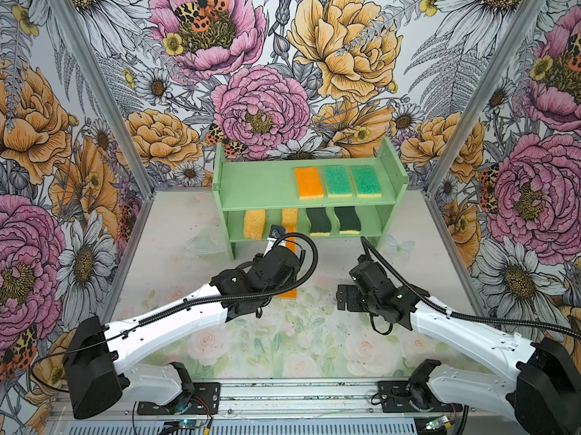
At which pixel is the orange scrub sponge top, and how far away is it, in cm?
(310, 186), 84.2 cm
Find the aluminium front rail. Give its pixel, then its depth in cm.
(259, 398), 76.5 cm
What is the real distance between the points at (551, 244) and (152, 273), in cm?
113.3
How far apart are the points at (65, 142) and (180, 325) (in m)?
0.646
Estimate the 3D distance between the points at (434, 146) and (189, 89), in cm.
92.5
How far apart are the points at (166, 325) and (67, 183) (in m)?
0.585
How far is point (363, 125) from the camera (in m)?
1.067
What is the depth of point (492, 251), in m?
0.934
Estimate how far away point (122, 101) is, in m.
0.993
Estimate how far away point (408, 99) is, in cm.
99.7
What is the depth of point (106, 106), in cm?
96.0
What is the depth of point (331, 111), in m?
1.027
